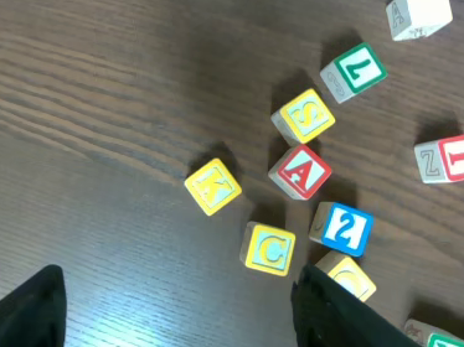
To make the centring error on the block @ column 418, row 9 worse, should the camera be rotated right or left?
Left.
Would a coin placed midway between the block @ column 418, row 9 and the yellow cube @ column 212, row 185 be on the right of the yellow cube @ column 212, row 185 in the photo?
Yes.
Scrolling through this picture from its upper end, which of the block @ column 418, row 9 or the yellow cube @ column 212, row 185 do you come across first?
The block.
